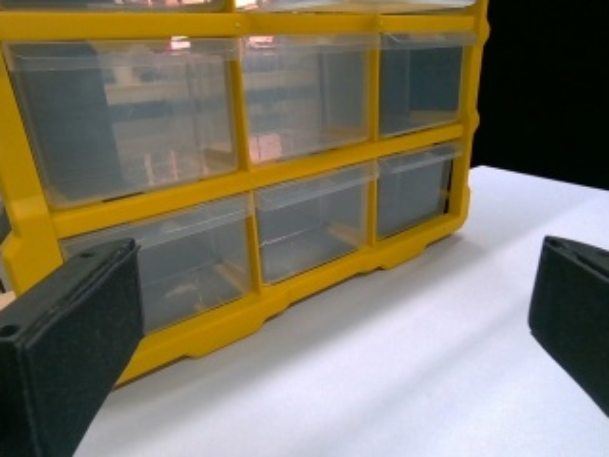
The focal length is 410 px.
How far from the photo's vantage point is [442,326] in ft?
1.008

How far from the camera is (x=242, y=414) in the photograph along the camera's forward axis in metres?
0.236

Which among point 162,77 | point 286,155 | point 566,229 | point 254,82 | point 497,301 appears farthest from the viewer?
point 566,229

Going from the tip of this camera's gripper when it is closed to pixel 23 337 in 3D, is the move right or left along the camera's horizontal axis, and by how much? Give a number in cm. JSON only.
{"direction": "left", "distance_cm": 4.5}

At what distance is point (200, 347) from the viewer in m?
0.278

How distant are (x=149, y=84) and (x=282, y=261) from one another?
16.2 cm

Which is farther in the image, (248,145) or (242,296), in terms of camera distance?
(242,296)

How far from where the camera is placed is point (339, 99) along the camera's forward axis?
31.0 centimetres

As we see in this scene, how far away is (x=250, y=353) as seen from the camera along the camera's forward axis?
0.285 meters

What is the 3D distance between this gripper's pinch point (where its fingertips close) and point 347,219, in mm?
247

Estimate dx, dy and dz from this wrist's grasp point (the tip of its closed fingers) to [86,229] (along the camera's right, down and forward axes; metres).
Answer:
(-0.123, -0.006, 0.102)

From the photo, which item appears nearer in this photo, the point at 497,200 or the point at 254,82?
the point at 254,82

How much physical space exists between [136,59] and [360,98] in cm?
17.3

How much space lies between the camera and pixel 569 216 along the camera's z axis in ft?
1.640

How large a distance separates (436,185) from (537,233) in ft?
0.441

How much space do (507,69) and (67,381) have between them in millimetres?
1200

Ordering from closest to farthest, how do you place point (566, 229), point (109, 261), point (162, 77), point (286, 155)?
point (109, 261)
point (162, 77)
point (286, 155)
point (566, 229)

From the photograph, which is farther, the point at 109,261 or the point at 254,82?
the point at 254,82

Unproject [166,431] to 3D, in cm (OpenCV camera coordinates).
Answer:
(-7.7, 11.3, 22.6)

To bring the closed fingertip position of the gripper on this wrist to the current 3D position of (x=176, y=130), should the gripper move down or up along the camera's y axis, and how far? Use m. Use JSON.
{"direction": "up", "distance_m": 0.064}

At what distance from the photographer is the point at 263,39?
0.250 m

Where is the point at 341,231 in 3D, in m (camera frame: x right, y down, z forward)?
(0.032, 0.002, 0.358)

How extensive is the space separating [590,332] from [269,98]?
23.4cm

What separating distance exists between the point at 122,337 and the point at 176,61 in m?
0.184

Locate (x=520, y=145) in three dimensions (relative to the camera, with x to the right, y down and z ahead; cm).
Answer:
(54.9, -21.1, 106.6)

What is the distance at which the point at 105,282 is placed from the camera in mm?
76

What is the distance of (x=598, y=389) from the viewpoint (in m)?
0.077
